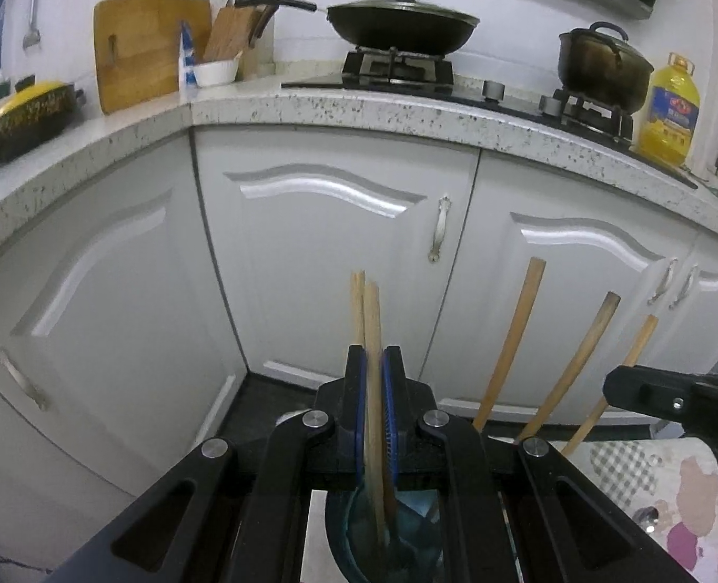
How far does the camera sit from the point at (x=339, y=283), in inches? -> It's roughly 22.6 inches from the lens.
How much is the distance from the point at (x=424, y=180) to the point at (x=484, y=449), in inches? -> The distance is about 15.7 inches.
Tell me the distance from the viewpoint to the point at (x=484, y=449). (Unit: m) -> It's about 0.069 meters away.
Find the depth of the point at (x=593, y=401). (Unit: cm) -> Approximately 64.8 centimeters.
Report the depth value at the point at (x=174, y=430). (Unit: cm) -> Somewhere near 54.6 centimeters.
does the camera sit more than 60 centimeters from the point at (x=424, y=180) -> nope
